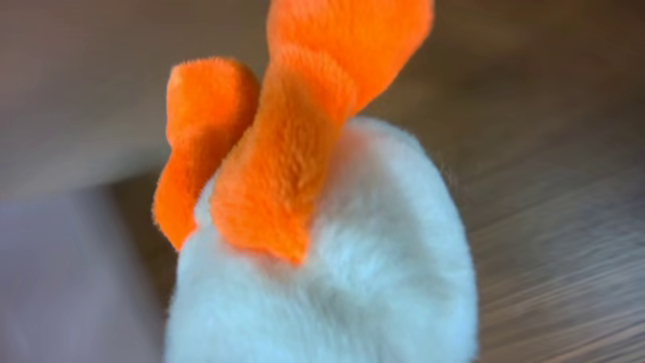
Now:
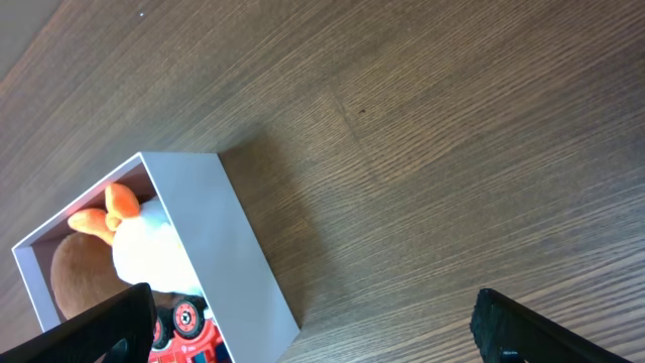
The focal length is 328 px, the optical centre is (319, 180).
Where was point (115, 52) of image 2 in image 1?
out of view
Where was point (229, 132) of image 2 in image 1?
[99, 156]
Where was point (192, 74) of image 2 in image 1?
[33, 62]
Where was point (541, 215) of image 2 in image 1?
[525, 283]
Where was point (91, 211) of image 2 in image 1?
out of view
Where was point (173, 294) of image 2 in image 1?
out of view
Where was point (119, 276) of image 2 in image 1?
out of view
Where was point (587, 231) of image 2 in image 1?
[575, 303]
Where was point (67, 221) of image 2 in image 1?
out of view
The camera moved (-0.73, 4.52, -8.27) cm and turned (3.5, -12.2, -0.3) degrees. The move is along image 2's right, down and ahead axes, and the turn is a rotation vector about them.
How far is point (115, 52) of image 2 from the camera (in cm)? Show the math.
In image 1: out of view, so can't triangulate
Estimated depth: about 36.8 cm
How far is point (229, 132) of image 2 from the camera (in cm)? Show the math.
In image 1: (99, 156)
Lens distortion: small
With the camera's turn undone = (99, 156) rotated by (-3.5, 12.2, 0.3) degrees = (189, 177)
Disparity in y = 177 - 132 = 45 px
Pixels from centre = 177 - 180 = -3 px
Depth = (focal length * move down - pixels from centre * move ahead) / disparity = (328 * 4.52 - (-3) * (-8.27)) / 45 = (1482.56 - 24.81) / 45 = 1457.75 / 45 = 32.4 cm
